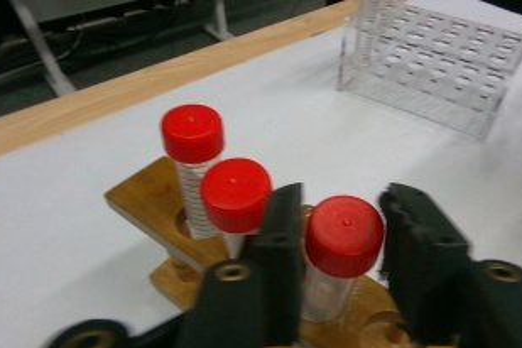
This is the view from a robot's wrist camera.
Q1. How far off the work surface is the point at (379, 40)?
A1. Approximately 61 mm

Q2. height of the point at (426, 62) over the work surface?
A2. Approximately 55 mm

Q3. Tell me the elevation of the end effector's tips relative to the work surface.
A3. Approximately 118 mm

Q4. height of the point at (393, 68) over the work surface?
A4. Approximately 40 mm

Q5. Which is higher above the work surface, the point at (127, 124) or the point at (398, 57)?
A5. The point at (398, 57)

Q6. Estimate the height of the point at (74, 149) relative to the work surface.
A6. Approximately 0 mm

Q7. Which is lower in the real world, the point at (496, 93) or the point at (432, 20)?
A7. The point at (496, 93)

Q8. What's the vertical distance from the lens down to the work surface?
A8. Approximately 207 mm

